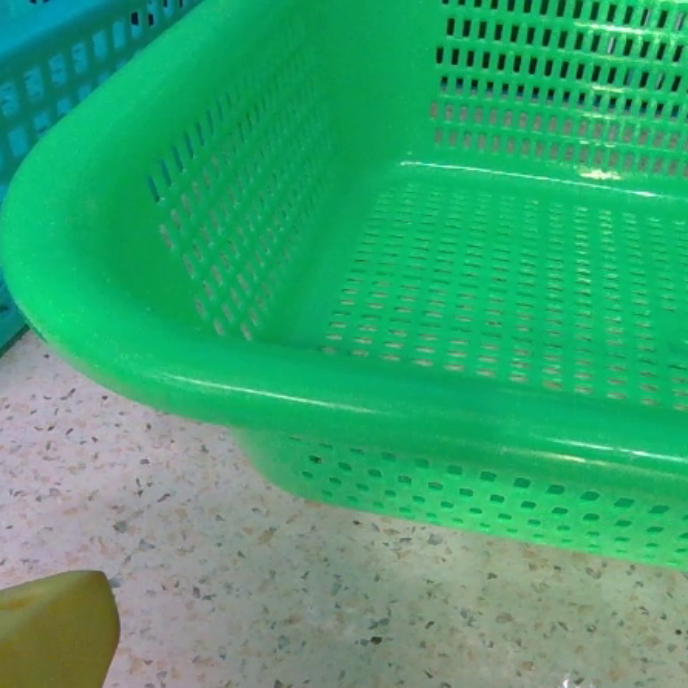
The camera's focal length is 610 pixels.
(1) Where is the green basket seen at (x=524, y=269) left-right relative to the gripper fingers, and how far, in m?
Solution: Estimate: 0.048 m to the right.
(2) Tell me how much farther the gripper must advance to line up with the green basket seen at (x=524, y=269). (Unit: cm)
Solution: Something like 18.3 cm.
